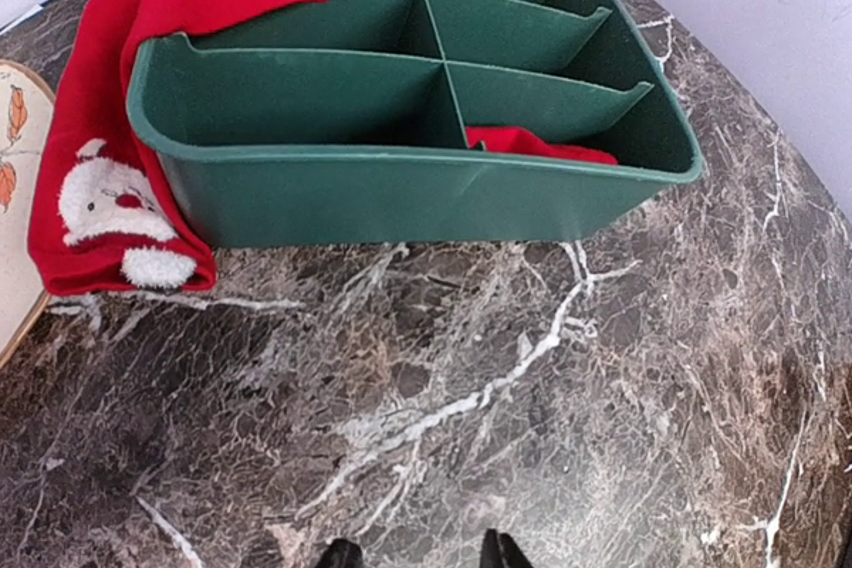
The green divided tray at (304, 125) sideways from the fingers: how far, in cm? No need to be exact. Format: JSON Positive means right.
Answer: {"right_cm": -5}
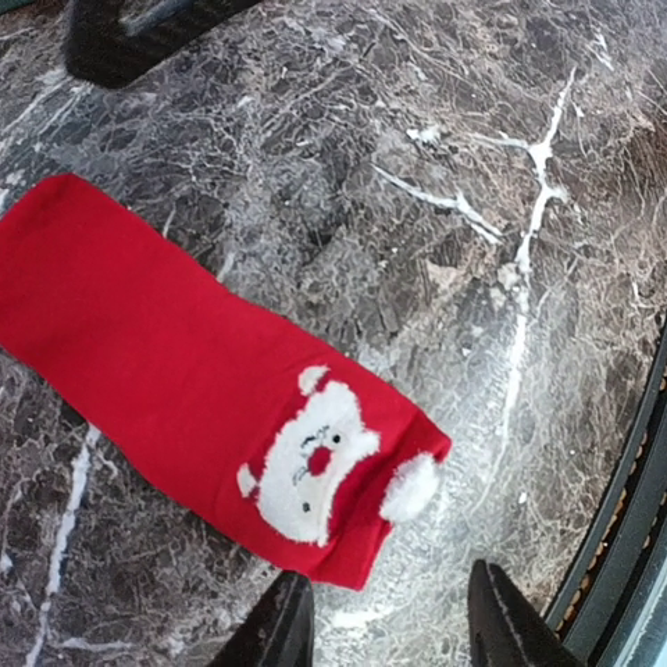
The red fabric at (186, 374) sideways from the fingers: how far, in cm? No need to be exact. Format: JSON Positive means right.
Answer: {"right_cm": -7}
